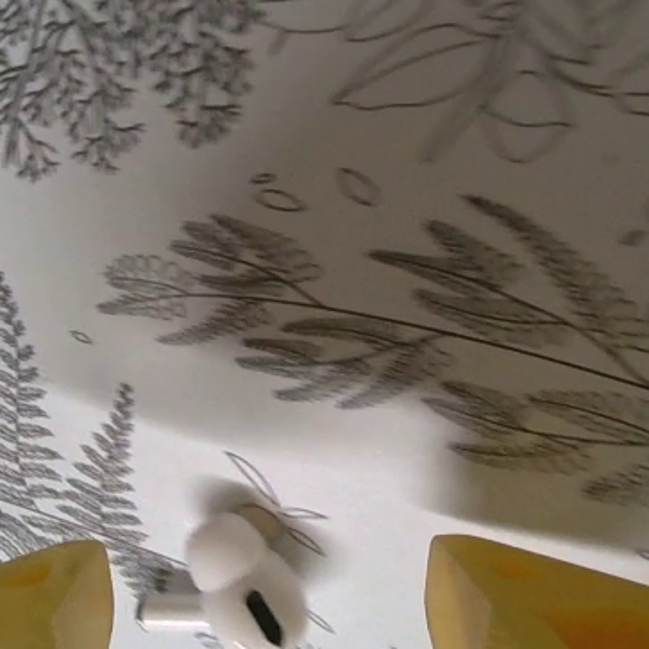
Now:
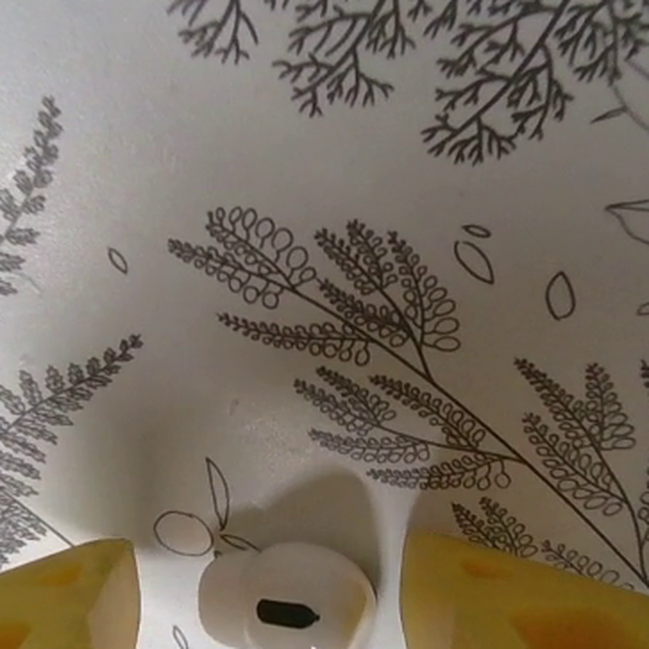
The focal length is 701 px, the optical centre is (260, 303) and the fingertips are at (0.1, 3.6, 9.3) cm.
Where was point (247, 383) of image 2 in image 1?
[209, 380]
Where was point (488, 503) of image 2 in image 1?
[451, 385]
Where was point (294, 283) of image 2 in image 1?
[184, 289]
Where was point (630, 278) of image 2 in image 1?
[394, 140]
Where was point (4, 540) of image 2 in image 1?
[152, 583]
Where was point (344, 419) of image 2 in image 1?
[289, 371]
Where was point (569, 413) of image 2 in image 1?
[447, 273]
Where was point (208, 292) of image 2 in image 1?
[140, 327]
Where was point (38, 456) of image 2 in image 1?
[130, 505]
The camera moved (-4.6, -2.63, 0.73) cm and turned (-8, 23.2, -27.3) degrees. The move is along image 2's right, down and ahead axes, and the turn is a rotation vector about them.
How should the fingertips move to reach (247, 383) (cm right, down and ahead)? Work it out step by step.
In image 1: (209, 380)
Lens distortion: small
With the camera's turn undone = (209, 380) rotated by (8, -23.2, 27.3) degrees = (-101, 179)
Parallax in x = -101 - 247 = -348 px
Pixels from centre = -101 - 260 = -361 px
Depth = (focal length · move right - pixels from centre · move ahead) / parallax = (701 · (-4.6) - (-361) · 0.73) / (-348) = (-3224.6 - (-263.53)) / (-348) = -2961.07 / (-348) = 8.5 cm
Right of the camera = (x - centre x) · depth / focal length = (247 - 260) · 8.5 / 701 = -0.2 cm
Down from the camera = (y - centre y) · depth / focal length = (383 - 303) · 8.5 / 701 = 1.0 cm
From the fingertips = (right, down, depth) - fingertips = (-0.2, 1.0, 8.5) - (0.1, 3.6, 9.3) = (-0.3, -2.6, -0.8) cm
Between the fingers? no
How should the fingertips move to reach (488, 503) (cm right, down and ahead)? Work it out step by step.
In image 1: (451, 385)
Lens distortion: small
With the camera's turn undone = (451, 385) rotated by (8, -23.2, 27.3) degrees = (137, 298)
Parallax in x = 137 - 488 = -351 px
Pixels from centre = 137 - 260 = -123 px
Depth = (focal length · move right - pixels from centre · move ahead) / parallax = (701 · (-4.6) - (-123) · 0.73) / (-351) = (-3224.6 - (-89.79)) / (-351) = -3134.81 / (-351) = 8.9 cm
Right of the camera = (x - centre x) · depth / focal length = (488 - 260) · 8.9 / 701 = 2.9 cm
Down from the camera = (y - centre y) · depth / focal length = (503 - 303) · 8.9 / 701 = 2.5 cm
From the fingertips = (right, down, depth) - fingertips = (2.9, 2.5, 8.9) - (0.1, 3.6, 9.3) = (2.8, -1.1, -0.4) cm
Between the fingers? maybe
